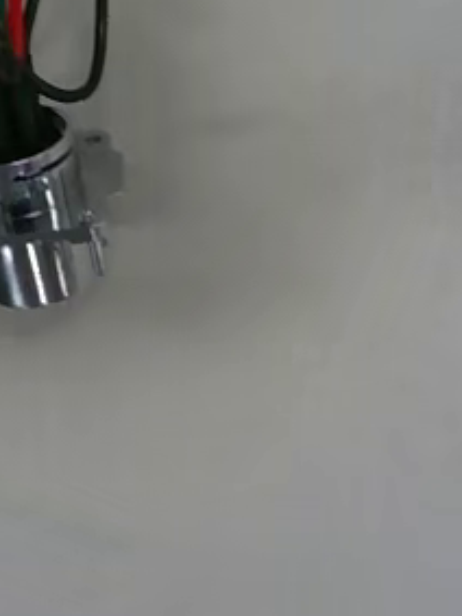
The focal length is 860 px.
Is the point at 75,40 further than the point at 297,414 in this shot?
No

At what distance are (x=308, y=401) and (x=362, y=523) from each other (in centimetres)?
3.0

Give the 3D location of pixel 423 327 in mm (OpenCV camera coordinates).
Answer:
(37, 3, 175)

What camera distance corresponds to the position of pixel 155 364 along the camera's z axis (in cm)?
18.0

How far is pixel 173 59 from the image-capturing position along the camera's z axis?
0.521 ft

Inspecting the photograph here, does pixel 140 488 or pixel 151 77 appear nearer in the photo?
pixel 151 77

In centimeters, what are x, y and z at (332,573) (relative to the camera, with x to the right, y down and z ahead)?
(2.1, 5.6, 19.5)

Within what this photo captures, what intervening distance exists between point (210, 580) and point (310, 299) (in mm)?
69

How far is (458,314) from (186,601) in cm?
8.8

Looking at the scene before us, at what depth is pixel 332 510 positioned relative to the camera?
190 mm

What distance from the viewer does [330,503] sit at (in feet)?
0.620

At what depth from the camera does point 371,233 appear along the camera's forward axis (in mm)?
169

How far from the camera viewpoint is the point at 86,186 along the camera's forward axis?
0.157 meters

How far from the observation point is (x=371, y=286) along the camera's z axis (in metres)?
0.173

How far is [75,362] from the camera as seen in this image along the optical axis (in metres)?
0.181

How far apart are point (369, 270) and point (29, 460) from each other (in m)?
0.084

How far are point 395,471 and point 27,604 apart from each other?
0.089m

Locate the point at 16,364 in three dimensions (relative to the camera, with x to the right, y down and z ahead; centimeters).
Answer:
(-4.6, 1.2, 18.2)

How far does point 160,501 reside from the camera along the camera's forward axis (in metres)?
0.191

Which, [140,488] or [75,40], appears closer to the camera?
[75,40]
